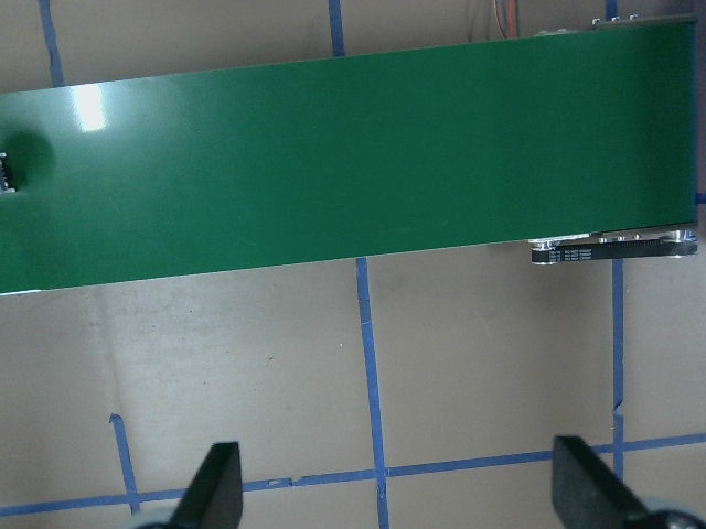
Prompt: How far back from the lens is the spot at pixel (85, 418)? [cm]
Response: Its depth is about 49.2 centimetres.

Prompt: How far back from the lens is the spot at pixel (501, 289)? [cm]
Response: Its depth is about 48.0 centimetres.

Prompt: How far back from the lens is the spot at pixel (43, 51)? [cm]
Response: Its depth is about 43.5 centimetres.

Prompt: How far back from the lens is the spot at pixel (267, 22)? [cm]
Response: Its depth is about 43.5 centimetres.

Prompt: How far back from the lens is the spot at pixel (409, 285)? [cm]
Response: Its depth is about 47.7 centimetres.

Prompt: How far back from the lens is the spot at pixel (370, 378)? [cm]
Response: Its depth is about 49.2 centimetres.

